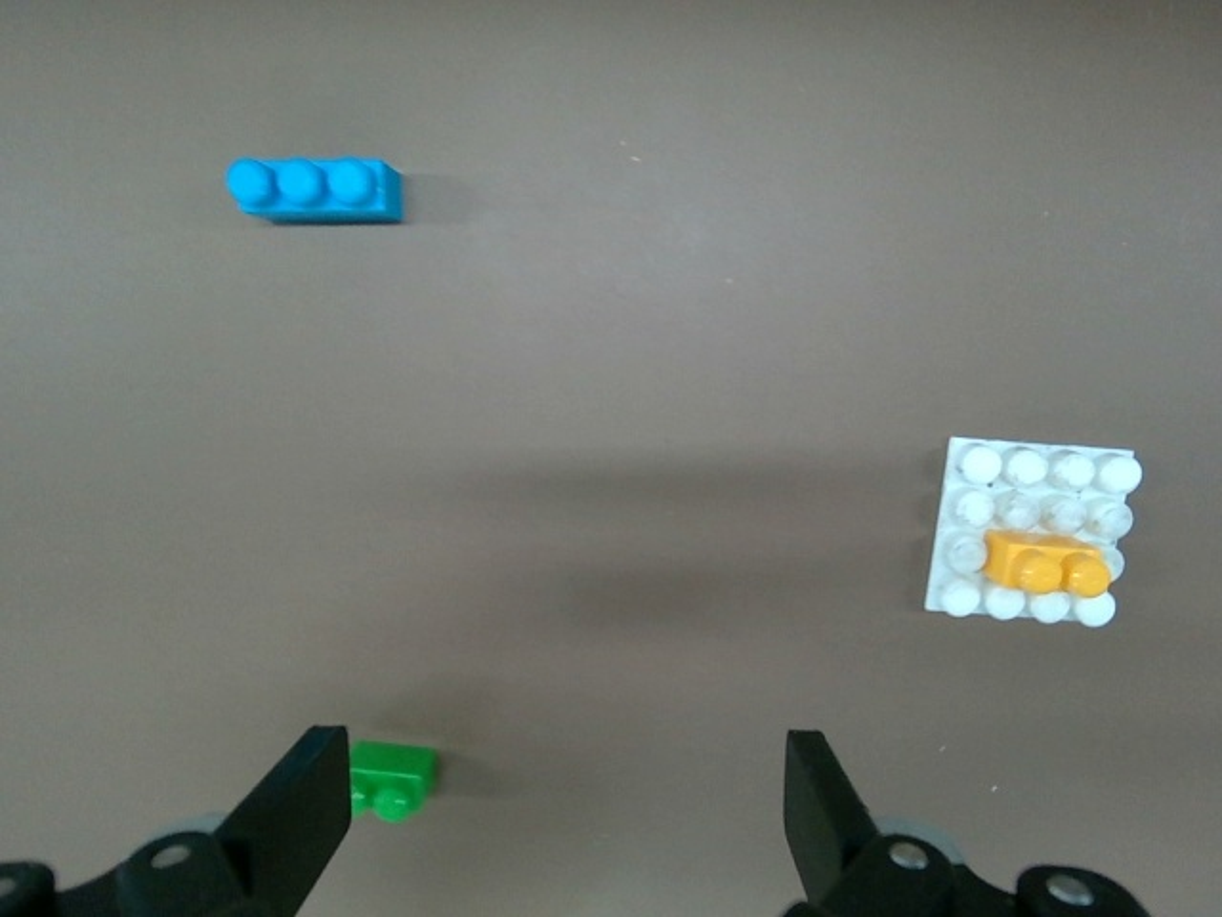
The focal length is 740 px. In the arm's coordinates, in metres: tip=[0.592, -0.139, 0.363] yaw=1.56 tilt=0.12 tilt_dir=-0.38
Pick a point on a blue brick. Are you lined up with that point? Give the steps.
Blue brick: pixel (273, 190)
Where the gripper would land: (624, 451)
Offset right in the picture: about -0.212 m
Offset up in the picture: about 0.177 m
Picture right, in the arm's axes = (cos(yaw), sin(yaw)) = (cos(1.56), sin(1.56)) = (0.011, 1.000)
Picture up, in the arm's axes = (-sin(yaw), cos(yaw)) = (-1.000, 0.011)
Move = offset right * picture right + offset up * picture up = -0.212 * (0.011, 1.000) + 0.177 * (-1.000, 0.011) = (-0.179, -0.210) m
Goal = tip + move = (0.592, -0.139) + (-0.179, -0.210) = (0.413, -0.349) m
Distance to move = sqrt((-0.179)^2 + (-0.210)^2) = 0.276 m
Lined up (within 0.02 m)? 0.276 >= 0.02, so no
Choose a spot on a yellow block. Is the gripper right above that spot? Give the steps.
Yellow block: pixel (1024, 562)
Where the gripper would land: (624, 451)
Offset right in the picture: about 0.269 m
Offset up in the picture: about -0.074 m
Picture right, in the arm's axes = (cos(yaw), sin(yaw)) = (cos(1.56), sin(1.56)) = (0.011, 1.000)
Picture up, in the arm's axes = (-sin(yaw), cos(yaw)) = (-1.000, 0.011)
Move = offset right * picture right + offset up * picture up = 0.269 * (0.011, 1.000) + (-0.074) * (-1.000, 0.011) = (0.077, 0.268) m
Goal = tip + move = (0.592, -0.139) + (0.077, 0.268) = (0.669, 0.129) m
Distance to move = sqrt(0.077^2 + 0.268^2) = 0.279 m
Lined up (within 0.02 m)? 0.279 >= 0.02, so no
